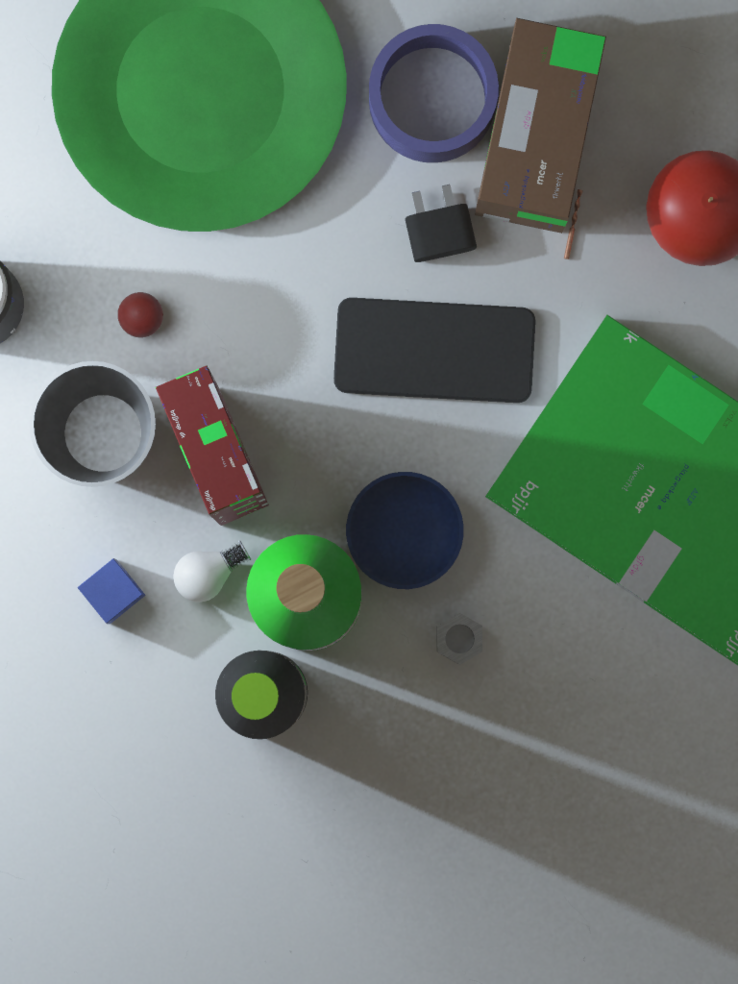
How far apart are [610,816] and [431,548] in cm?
23.0

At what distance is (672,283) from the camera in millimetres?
2322

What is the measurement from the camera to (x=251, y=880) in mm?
2299

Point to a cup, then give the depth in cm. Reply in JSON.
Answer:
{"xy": [92, 424], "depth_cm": 231.2}

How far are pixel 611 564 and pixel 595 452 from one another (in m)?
0.081

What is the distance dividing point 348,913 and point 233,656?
20.0 cm

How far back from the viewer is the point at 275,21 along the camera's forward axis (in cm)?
232.3

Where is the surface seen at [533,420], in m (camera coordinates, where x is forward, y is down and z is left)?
(2.317, -0.052, -0.119)

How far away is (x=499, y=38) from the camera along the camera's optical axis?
2.331 metres

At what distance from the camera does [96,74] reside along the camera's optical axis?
2.320 m

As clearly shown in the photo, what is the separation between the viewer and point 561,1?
233.3 centimetres

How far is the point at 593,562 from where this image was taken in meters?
2.284

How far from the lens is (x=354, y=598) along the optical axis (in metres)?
2.114

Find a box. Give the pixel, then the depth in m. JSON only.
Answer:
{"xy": [211, 446], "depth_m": 2.140}

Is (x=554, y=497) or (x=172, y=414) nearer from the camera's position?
(x=172, y=414)

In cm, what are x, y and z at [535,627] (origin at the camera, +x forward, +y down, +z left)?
(230.9, 9.7, -12.0)

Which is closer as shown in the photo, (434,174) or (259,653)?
(259,653)

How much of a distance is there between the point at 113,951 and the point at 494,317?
1.735 feet
